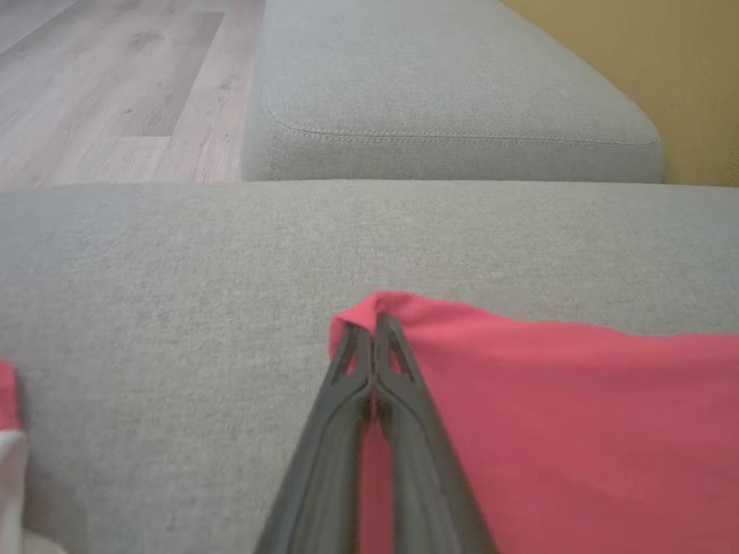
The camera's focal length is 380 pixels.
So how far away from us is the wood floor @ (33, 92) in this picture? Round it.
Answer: 112 cm
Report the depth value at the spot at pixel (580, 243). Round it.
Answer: 25 cm
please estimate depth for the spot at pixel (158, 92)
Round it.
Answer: 119 cm
